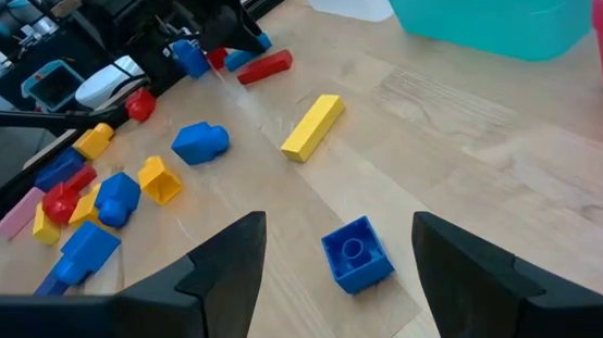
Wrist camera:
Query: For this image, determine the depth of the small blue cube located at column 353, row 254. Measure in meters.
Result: 0.215 m
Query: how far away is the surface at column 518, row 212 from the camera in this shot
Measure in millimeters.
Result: 196 mm
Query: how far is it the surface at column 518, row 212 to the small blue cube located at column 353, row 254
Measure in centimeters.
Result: 9.6 cm
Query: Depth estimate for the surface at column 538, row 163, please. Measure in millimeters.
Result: 209 mm
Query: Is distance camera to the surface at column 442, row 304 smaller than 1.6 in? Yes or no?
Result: No
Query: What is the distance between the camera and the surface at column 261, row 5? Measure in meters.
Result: 0.621 m
